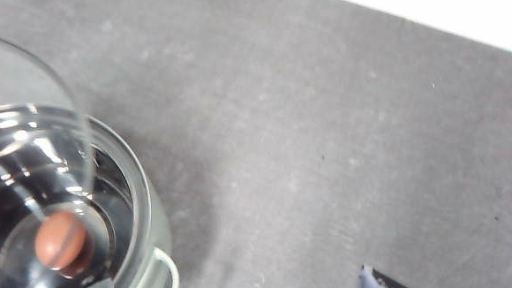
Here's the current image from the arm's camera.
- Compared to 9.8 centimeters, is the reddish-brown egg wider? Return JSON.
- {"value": false}
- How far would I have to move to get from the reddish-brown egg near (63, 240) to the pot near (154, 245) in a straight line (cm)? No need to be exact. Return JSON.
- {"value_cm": 11}
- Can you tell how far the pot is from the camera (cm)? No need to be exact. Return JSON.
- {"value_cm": 34}
